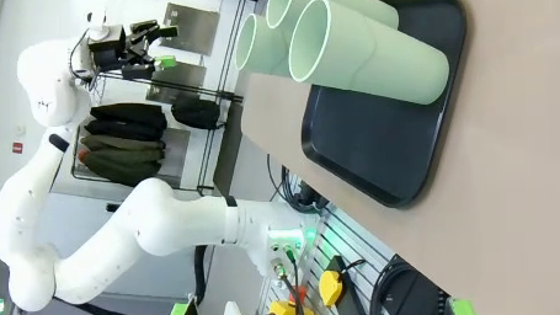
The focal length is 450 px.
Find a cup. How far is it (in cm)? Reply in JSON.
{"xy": [342, 49], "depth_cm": 39.6}
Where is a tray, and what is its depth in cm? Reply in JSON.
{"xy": [378, 143], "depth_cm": 57.5}
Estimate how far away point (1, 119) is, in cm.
367.8
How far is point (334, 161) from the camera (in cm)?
67.0
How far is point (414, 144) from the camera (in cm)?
50.7
